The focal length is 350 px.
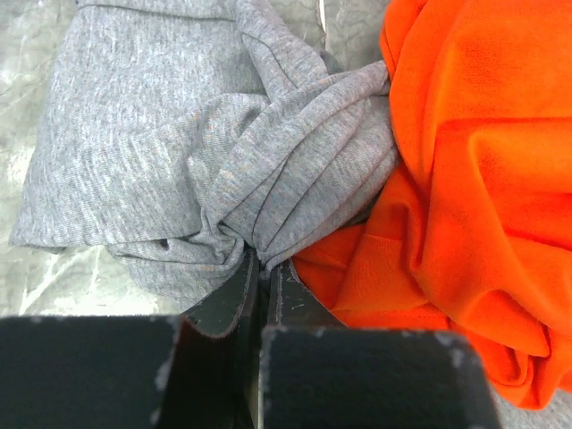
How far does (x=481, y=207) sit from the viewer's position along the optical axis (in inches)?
4.43

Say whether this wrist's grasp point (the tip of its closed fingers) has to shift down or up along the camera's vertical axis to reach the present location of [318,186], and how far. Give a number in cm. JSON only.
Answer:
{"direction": "up", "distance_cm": 2.9}

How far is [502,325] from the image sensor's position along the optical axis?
13.0cm

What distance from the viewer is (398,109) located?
133mm

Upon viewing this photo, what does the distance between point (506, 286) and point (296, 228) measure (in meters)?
0.070

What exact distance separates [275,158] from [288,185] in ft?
0.035

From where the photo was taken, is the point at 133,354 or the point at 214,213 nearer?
the point at 133,354

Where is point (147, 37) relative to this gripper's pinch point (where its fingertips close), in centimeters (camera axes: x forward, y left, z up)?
(0.8, 5.7, 9.9)

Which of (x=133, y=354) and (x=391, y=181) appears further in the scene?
(x=391, y=181)

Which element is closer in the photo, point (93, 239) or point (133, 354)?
point (133, 354)

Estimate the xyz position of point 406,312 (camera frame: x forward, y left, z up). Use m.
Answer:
(0.133, -0.046, -0.036)

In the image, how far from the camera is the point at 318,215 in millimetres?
128

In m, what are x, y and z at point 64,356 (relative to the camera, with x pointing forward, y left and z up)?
(0.031, 0.020, -0.013)

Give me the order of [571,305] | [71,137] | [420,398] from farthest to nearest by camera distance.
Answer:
[71,137] → [571,305] → [420,398]

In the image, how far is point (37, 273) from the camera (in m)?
0.168

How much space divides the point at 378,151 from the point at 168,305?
12.9 centimetres

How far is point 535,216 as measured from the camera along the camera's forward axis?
12.2 cm

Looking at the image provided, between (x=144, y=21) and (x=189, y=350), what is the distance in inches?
6.63

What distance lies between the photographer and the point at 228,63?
154 mm

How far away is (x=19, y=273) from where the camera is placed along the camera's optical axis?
167mm

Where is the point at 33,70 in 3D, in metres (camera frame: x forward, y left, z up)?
(0.164, 0.119, 0.069)

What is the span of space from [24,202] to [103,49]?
0.242ft

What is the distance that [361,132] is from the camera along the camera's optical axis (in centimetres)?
13.7

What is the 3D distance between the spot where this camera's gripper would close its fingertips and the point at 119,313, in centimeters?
8.8

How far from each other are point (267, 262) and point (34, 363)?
0.306ft

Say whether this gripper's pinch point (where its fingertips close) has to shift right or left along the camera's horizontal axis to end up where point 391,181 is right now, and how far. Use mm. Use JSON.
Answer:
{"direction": "right", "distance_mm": 48}

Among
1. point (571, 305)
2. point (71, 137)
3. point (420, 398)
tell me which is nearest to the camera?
point (420, 398)
